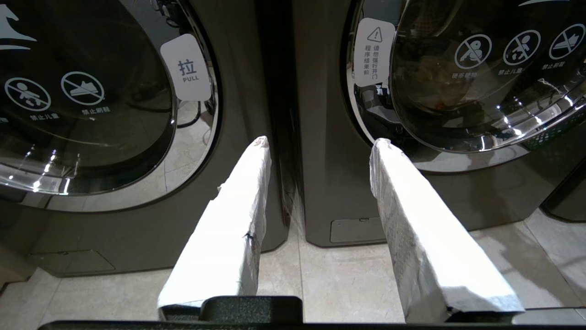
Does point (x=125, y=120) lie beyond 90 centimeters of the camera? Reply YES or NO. NO
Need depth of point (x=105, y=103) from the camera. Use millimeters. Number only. 450
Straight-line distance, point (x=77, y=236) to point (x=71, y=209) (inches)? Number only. 5.2
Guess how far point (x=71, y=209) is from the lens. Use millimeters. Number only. 581
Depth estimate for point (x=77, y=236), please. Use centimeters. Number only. 67.2
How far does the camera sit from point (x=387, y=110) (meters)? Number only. 0.495
